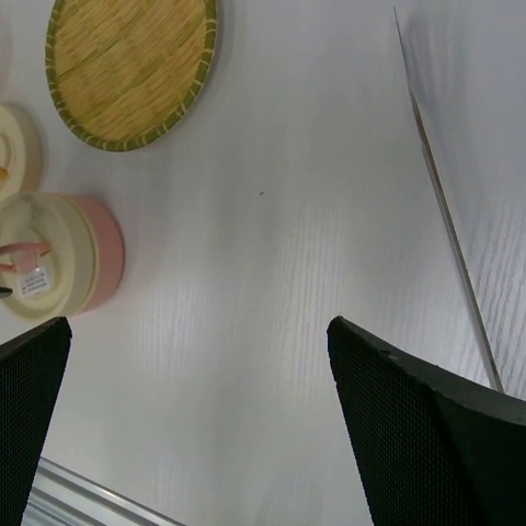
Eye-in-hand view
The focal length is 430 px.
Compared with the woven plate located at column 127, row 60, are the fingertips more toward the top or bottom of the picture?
Bottom

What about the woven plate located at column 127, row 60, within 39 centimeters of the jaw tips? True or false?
True

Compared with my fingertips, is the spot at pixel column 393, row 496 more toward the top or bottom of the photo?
Bottom

